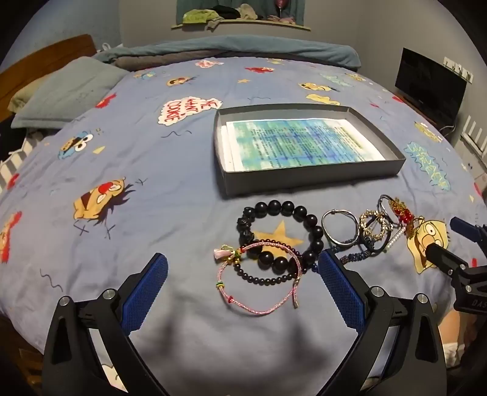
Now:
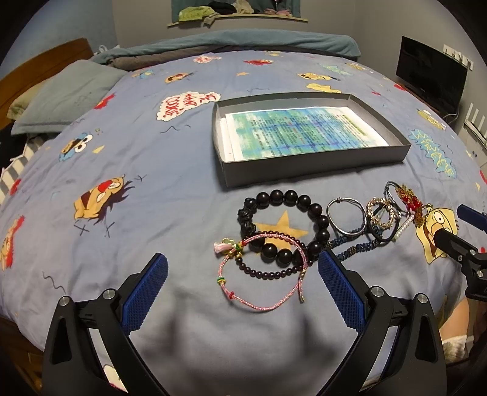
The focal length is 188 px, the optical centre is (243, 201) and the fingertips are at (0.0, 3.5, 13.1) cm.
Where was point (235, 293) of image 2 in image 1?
[233, 297]
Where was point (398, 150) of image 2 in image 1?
[393, 164]
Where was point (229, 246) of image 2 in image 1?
[227, 252]
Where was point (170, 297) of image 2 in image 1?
[170, 299]
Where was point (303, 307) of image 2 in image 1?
[297, 312]
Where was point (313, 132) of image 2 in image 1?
[311, 144]
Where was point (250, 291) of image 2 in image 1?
[248, 295]
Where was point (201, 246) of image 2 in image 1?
[201, 251]
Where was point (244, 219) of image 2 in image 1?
[243, 228]
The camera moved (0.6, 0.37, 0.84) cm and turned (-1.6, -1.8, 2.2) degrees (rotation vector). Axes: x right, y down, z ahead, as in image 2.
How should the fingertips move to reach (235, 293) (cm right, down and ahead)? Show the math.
Match in image 1: (233, 297)
Lens distortion: small
With the camera's turn undone = (233, 297) rotated by (1.6, 1.8, -2.2) degrees = (243, 291)
Shift in x = 243 - 235 = 8 px, too small to triangulate
Depth: about 14.9 cm
Right of the camera: about -0.7 cm
Down from the camera: about 8.0 cm
Offset = (right, down, depth) - fingertips = (-0.7, 8.0, 14.9) - (0.0, 3.5, 13.1) = (-0.7, 4.5, 1.8) cm
Between the fingers? no
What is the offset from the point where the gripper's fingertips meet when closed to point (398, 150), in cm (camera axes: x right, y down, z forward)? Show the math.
Match in image 1: (393, 164)
Lens distortion: too large to triangulate
Depth: about 19.8 cm
Right of the camera: about 22.7 cm
Down from the camera: about -7.5 cm
Offset = (right, down, depth) - fingertips = (22.7, -7.5, 19.8) - (0.0, 3.5, 13.1) = (22.7, -11.0, 6.7) cm
Between the fingers? no
